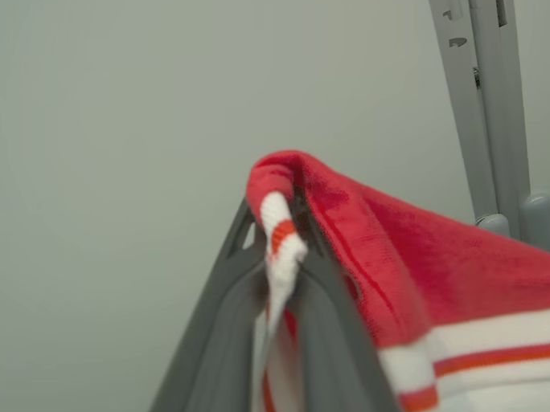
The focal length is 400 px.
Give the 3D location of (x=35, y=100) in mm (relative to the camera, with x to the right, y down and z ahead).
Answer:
(-234, -103, 367)

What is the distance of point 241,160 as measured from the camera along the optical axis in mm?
423

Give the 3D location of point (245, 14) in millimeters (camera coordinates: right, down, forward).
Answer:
(-26, -175, 344)

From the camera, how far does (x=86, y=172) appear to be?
41.3 cm

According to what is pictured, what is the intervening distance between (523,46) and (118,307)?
0.562 m

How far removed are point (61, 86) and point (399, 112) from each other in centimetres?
34.1

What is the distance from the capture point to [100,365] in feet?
1.885

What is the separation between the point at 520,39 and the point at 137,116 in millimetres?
392

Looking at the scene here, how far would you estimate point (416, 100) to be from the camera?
40.5 cm

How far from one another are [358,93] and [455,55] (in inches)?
4.02

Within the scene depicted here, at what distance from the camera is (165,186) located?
43.2 cm

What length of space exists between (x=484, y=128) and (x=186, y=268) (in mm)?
386

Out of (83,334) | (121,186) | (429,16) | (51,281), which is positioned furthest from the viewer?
(83,334)

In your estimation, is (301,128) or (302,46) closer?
(302,46)

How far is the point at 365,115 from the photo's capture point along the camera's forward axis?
1.338 feet

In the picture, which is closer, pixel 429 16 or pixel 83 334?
pixel 429 16

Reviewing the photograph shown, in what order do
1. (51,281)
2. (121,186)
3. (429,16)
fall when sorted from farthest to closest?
(51,281) → (121,186) → (429,16)

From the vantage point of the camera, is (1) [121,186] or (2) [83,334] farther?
(2) [83,334]

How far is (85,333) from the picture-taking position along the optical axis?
21.25 inches

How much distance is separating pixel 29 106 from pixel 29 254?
18.9 cm

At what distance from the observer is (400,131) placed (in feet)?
1.382

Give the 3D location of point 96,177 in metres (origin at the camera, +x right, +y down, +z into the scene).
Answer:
(-0.193, -0.032, 0.418)

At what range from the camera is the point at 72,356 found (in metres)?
0.562
